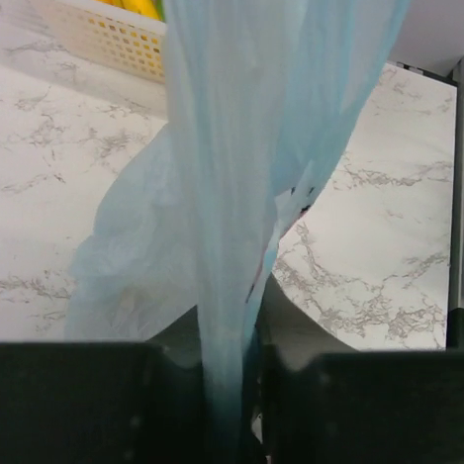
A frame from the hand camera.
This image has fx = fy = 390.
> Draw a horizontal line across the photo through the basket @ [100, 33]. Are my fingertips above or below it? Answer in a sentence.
In the photo, the fingertips are below the basket @ [100, 33].
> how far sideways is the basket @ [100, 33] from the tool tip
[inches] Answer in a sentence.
Centering the tool tip on the basket @ [100, 33] calls for a sideways translation of 5.6 in left.
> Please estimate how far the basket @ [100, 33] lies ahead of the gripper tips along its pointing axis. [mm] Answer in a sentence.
Moving straight along its axis, the tool tip reaches the level of the basket @ [100, 33] after 303 mm.
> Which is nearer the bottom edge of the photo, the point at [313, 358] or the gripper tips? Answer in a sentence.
The point at [313, 358] is closer to the bottom edge than the gripper tips.
